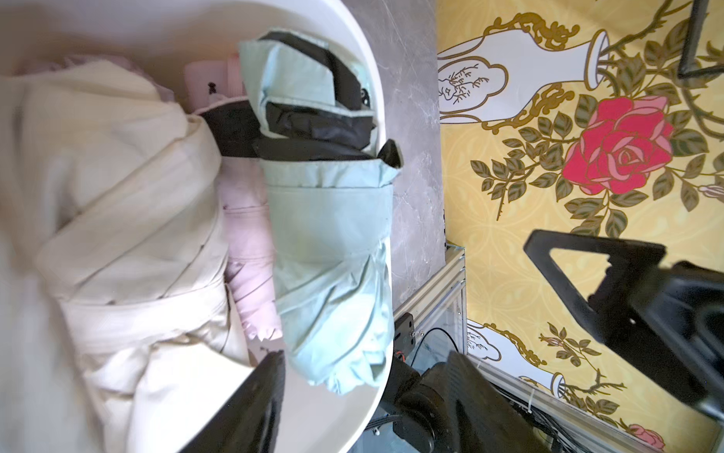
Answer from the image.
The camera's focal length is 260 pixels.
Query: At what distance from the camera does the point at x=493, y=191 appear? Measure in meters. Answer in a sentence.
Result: Judging by eye, the point at x=493, y=191 is 0.497 m from the camera.
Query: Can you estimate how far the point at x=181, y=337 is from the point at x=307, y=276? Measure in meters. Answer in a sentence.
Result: The direct distance between the point at x=307, y=276 and the point at x=181, y=337 works out to 0.063 m.
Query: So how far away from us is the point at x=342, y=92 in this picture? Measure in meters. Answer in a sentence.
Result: The distance between the lens and the point at x=342, y=92 is 0.107 m.
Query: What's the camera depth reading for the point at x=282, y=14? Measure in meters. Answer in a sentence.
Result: Seen from the camera, the point at x=282, y=14 lies at a depth of 0.115 m.
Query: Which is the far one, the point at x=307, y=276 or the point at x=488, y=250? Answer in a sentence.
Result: For the point at x=307, y=276 versus the point at x=488, y=250, the deeper object is the point at x=488, y=250.
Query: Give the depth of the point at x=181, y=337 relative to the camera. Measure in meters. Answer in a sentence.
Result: The distance between the camera and the point at x=181, y=337 comes out to 0.118 m.
